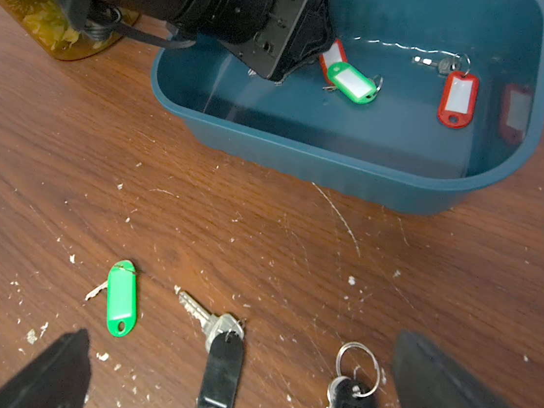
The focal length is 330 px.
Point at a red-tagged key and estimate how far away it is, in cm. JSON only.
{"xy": [459, 97], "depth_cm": 24.9}
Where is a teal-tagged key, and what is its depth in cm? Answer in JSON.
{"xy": [120, 291], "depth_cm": 25.0}
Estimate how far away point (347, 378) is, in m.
0.189
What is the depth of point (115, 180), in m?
0.312
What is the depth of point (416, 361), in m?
0.083
